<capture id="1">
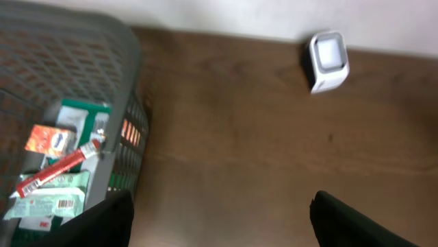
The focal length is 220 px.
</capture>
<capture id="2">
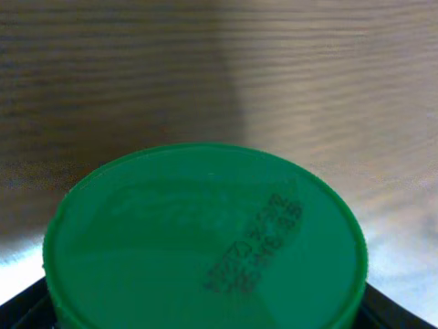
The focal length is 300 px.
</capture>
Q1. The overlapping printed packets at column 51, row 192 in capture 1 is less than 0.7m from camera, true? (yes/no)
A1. yes

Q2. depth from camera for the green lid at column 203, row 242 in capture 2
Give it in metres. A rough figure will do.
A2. 0.07m, roughly.

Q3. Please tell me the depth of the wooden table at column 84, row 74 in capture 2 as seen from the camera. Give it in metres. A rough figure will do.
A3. 0.10m or so.

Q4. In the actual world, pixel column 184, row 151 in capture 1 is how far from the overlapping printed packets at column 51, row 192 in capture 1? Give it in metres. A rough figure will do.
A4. roughly 0.26m

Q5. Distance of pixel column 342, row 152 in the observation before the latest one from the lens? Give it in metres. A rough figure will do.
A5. 0.54m from the camera.

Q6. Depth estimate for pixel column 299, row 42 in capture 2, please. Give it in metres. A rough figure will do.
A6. It's about 0.14m away.

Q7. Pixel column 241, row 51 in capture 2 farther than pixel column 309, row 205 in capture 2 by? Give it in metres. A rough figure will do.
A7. Approximately 0.05m.

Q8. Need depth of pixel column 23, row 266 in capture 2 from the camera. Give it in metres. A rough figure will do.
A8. That's 0.10m.

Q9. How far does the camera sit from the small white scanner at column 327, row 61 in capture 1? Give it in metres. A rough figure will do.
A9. 0.53m or so.

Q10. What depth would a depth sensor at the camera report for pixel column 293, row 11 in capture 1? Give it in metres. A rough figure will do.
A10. Around 0.52m.

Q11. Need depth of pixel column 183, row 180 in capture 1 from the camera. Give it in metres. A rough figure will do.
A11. The depth is 0.50m.

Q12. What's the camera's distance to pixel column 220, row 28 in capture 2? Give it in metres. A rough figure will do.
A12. It's 0.12m away.

